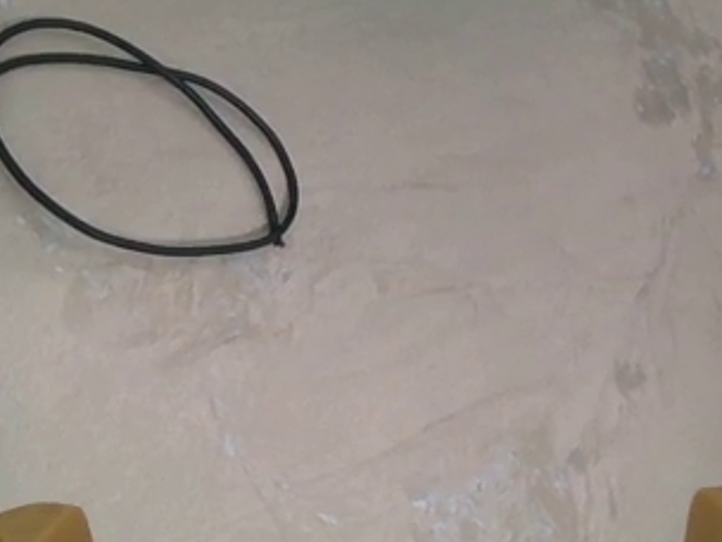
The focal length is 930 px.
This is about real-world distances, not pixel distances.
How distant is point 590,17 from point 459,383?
0.237 meters

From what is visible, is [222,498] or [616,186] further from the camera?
[616,186]

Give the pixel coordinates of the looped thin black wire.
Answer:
[134,143]

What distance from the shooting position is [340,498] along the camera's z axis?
1.056ft

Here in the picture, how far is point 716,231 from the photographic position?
1.680 feet

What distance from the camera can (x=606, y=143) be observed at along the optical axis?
471 mm

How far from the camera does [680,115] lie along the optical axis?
0.522 metres

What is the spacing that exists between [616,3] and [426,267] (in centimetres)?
23.6

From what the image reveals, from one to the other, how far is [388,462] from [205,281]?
9.3 cm

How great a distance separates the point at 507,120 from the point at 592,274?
0.271 ft

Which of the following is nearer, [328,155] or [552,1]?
[328,155]

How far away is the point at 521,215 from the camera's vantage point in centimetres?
41.6

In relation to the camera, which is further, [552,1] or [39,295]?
[552,1]

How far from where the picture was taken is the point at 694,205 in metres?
0.505

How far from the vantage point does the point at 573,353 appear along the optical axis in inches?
16.27

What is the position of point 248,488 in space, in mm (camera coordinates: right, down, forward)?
(-36, 69, 302)

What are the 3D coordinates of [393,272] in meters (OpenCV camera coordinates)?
(0.013, 0.000, 0.361)

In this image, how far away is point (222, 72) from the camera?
1.099ft
